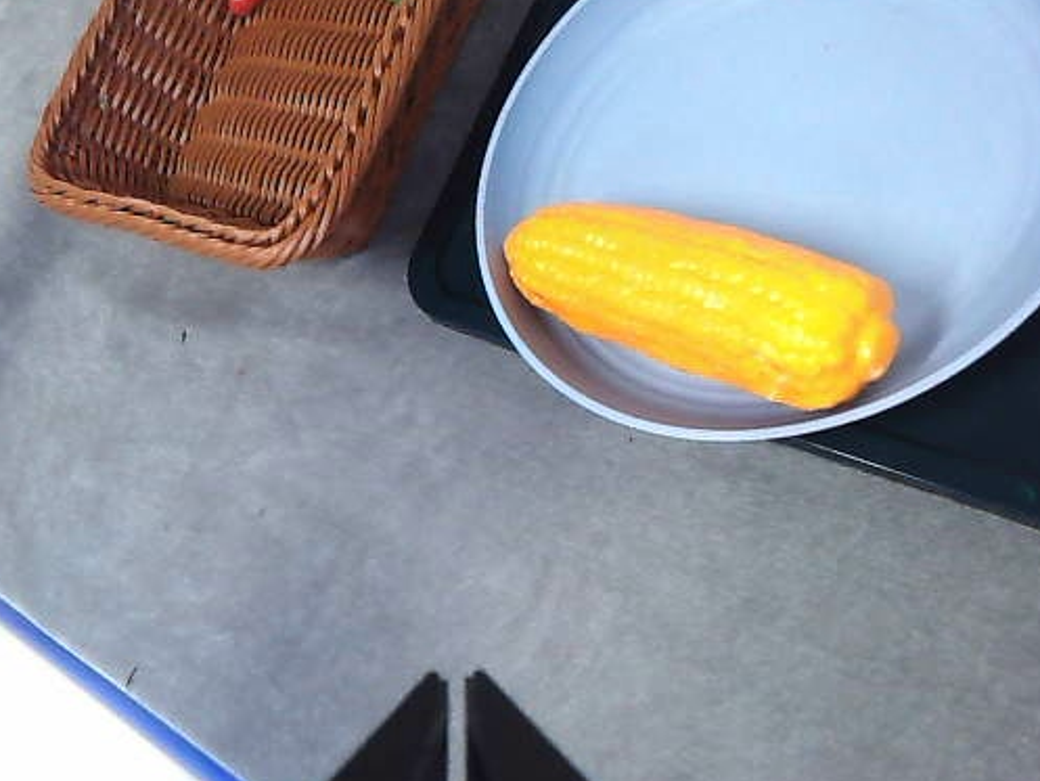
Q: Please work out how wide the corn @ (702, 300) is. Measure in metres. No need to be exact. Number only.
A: 0.05
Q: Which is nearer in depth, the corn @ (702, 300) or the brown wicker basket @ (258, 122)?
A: corn
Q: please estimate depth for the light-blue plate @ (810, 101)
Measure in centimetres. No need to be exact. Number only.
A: 33
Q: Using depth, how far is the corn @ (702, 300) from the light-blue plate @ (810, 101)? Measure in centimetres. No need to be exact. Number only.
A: 10
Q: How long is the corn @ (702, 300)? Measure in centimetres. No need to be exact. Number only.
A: 13
